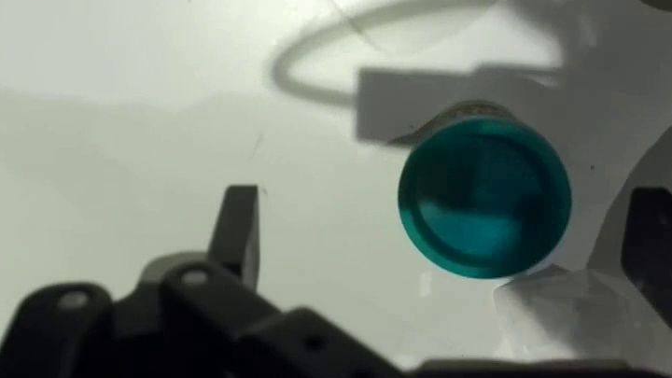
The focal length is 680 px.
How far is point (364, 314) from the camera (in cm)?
28.9
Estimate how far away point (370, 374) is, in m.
0.086
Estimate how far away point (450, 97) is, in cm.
25.8
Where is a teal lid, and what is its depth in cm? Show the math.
Pixel: (484, 183)
Opposite edges: (398, 197), (570, 197)
Size in the image = 570 − 398 = 172 px
Actual size ≈ 5.1 cm
Depth = focal length × actual size ÷ size in the image = 680 × 5.1 ÷ 172 = 20.2 cm
